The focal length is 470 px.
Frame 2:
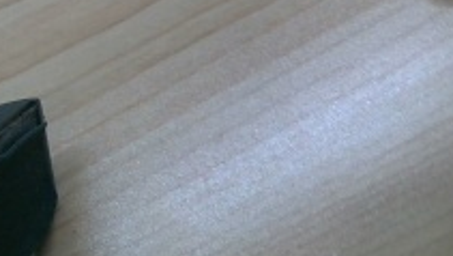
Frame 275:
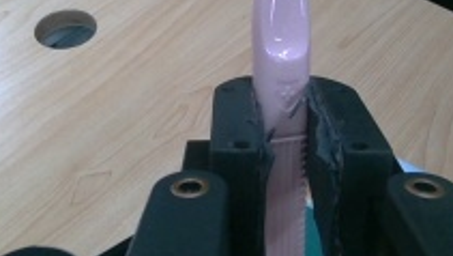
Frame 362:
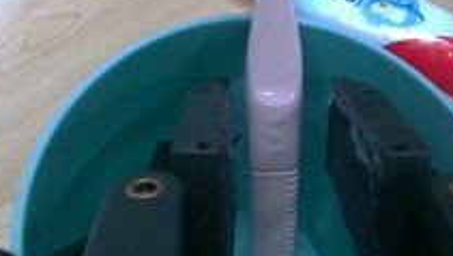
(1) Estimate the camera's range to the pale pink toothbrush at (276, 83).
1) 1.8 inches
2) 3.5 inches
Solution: 2) 3.5 inches
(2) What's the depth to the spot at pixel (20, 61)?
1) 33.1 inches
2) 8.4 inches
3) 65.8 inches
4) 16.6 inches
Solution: 2) 8.4 inches
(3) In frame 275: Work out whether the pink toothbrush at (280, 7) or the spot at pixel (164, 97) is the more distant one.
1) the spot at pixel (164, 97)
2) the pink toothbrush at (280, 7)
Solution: 1) the spot at pixel (164, 97)
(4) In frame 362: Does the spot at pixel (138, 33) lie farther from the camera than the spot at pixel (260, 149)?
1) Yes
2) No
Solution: 1) Yes
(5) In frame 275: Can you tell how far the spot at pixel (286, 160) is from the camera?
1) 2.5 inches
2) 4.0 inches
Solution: 2) 4.0 inches
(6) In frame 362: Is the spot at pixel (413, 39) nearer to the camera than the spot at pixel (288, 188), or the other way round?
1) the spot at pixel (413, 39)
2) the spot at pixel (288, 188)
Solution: 2) the spot at pixel (288, 188)
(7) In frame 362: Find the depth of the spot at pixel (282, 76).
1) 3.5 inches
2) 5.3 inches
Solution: 1) 3.5 inches
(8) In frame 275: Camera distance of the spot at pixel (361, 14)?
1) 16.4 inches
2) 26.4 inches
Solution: 1) 16.4 inches
